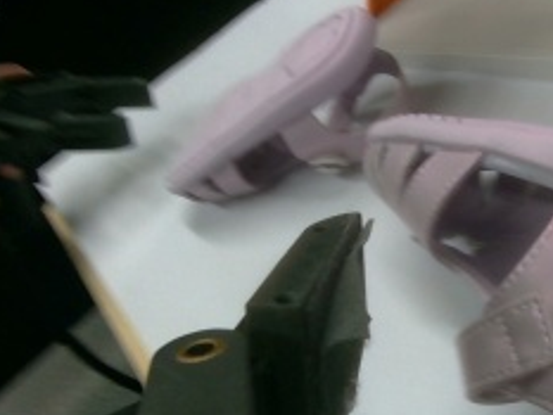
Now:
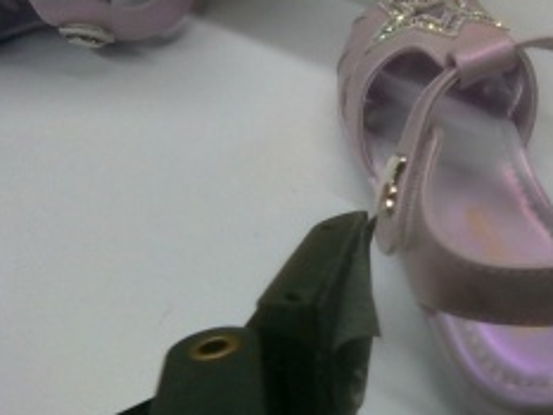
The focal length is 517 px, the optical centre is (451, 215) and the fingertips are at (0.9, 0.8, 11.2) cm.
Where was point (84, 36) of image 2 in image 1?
[327, 165]
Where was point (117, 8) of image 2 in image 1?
[349, 135]
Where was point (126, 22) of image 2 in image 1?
[356, 146]
